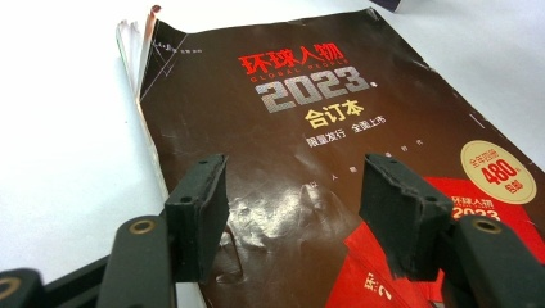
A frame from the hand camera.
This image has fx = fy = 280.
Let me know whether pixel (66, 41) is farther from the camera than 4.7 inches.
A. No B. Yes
B.
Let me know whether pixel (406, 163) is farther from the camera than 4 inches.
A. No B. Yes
B.
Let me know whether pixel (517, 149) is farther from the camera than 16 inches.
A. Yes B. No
B.
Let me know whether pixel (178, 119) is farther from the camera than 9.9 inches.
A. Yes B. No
B.
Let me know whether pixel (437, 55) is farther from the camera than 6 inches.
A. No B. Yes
B.
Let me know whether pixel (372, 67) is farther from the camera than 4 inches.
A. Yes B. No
A.
